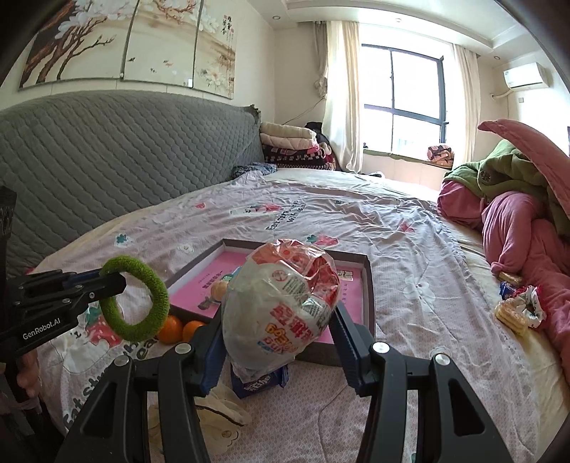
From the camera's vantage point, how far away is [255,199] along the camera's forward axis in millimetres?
805

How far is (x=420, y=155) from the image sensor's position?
2342 mm

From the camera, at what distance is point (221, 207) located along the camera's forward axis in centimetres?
71.3

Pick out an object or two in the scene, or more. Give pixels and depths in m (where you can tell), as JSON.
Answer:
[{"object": "small round fruit", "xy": [219, 290]}, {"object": "snack bag", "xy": [281, 306], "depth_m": 0.082}, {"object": "cream cloth", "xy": [221, 410], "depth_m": 0.129}, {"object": "wall painting", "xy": [135, 39]}]

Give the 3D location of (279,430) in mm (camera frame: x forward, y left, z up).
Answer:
(147, 3, -163)

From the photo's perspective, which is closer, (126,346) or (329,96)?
(126,346)

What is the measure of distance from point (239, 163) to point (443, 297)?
1518 mm

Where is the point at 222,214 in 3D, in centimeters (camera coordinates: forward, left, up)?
(64.7, 18.4, 10.6)

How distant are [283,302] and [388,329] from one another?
0.798 ft

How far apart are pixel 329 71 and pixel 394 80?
1315 millimetres

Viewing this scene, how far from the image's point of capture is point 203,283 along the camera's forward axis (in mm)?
360

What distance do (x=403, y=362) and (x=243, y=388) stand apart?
0.167 m

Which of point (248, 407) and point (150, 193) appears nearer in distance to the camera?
point (248, 407)

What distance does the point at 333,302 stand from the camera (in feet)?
0.324

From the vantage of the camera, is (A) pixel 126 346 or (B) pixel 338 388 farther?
(A) pixel 126 346

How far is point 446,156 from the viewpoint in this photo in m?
2.094

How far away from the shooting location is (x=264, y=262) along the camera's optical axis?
0.315ft

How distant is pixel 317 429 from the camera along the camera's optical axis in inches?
5.77
